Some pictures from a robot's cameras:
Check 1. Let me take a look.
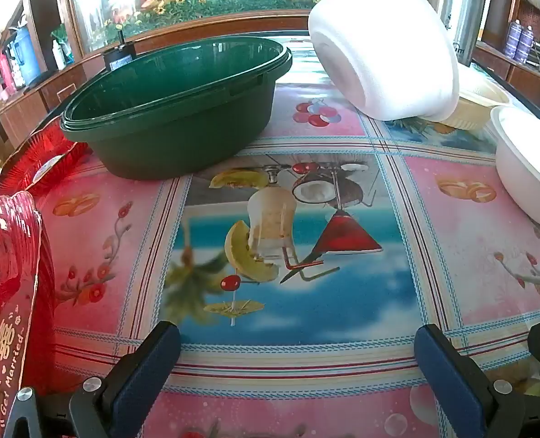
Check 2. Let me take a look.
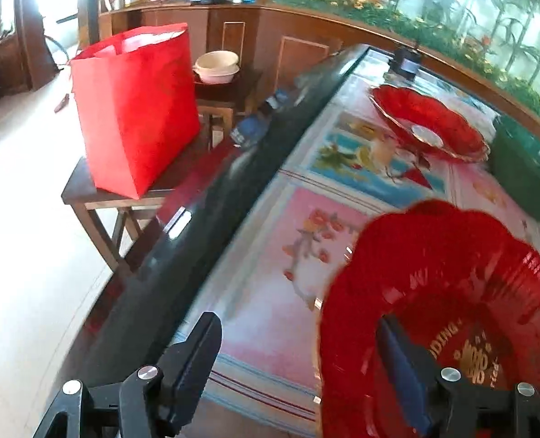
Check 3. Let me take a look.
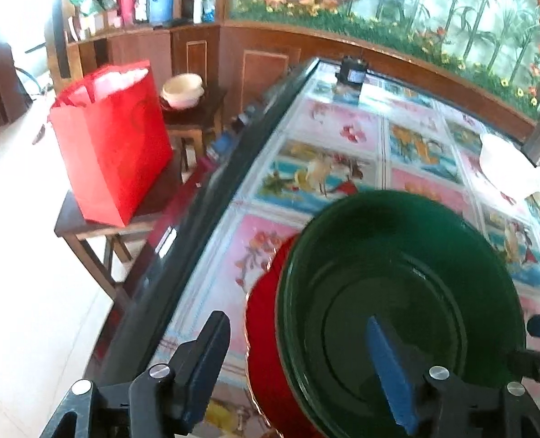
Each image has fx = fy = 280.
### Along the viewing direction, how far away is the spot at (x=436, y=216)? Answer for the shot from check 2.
134 millimeters

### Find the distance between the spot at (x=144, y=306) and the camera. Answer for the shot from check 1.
122 millimeters

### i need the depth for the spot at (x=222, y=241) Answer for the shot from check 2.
161 millimeters

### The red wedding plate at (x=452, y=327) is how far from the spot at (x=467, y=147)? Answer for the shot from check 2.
252 millimeters

